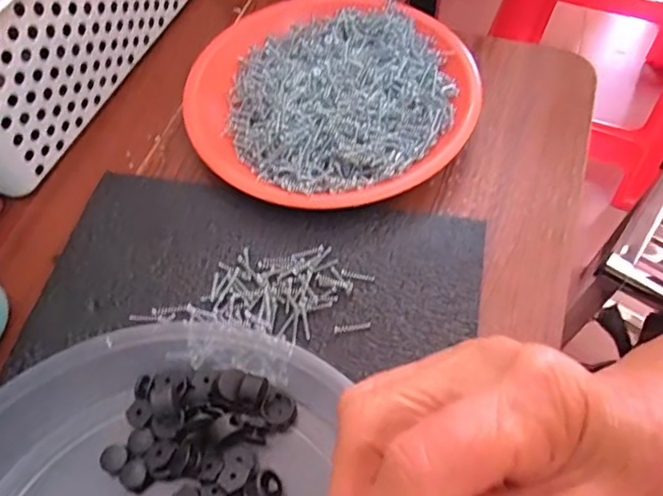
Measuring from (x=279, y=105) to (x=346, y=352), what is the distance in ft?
0.554

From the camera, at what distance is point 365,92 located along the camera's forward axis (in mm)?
353

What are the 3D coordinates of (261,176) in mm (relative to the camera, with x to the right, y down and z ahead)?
(-43, -45, 340)

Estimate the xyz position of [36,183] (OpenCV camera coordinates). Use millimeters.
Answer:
(-194, -43, 361)

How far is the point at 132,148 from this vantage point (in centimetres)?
38.7

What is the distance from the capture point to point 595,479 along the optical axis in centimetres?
14.1

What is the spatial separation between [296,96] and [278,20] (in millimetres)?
99

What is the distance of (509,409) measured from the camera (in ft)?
0.455

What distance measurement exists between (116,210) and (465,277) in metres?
0.223

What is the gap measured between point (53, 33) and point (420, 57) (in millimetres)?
234

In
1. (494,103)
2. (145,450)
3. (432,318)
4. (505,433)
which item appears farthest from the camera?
(494,103)

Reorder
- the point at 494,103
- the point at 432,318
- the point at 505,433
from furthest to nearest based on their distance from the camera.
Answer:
the point at 494,103, the point at 432,318, the point at 505,433

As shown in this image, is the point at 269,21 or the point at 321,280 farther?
the point at 269,21

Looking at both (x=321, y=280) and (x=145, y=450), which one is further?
(x=321, y=280)

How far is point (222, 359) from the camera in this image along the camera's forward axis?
0.928 ft

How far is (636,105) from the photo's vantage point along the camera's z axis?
1.086 meters

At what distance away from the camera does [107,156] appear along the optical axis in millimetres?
382

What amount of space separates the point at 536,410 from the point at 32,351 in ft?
0.895

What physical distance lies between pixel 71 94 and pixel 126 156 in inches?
2.02

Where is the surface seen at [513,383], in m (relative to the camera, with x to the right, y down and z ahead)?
(0.048, 0.036, 0.142)

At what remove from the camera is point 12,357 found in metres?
0.300

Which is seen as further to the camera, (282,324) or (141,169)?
(141,169)

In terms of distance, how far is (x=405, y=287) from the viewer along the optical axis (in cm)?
30.6
